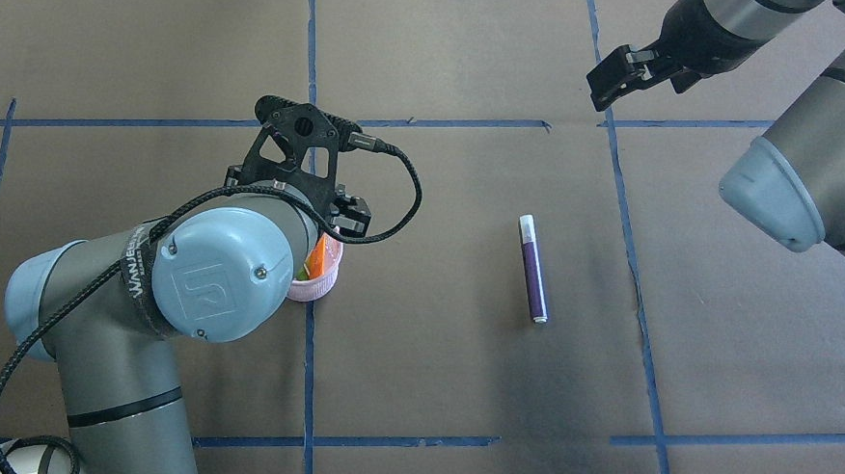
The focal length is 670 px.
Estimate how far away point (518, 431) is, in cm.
76.1
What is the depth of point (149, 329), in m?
0.43
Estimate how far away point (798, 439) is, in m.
0.76
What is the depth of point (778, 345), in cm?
79.9
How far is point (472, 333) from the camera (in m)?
0.80
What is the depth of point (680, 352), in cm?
79.4
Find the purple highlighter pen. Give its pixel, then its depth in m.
(529, 232), 0.837 m
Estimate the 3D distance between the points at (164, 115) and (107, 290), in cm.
51.3
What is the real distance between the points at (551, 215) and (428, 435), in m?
0.32
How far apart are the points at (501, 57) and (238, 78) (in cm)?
36.6
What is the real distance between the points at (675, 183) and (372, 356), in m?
0.45
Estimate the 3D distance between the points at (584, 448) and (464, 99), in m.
0.46
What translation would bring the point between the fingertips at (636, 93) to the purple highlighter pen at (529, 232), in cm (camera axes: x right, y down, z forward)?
-7.3, 15.1, 13.1
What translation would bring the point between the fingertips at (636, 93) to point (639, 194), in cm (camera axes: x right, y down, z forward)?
7.5, 10.3, 15.6
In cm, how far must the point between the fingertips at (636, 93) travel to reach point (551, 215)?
20.2
